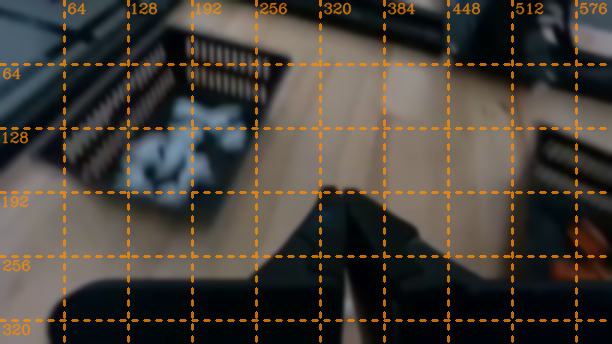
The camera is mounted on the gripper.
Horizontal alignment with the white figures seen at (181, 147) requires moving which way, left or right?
For the white figures seen at (181, 147), it's left.

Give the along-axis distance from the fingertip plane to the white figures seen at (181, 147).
158mm or so.

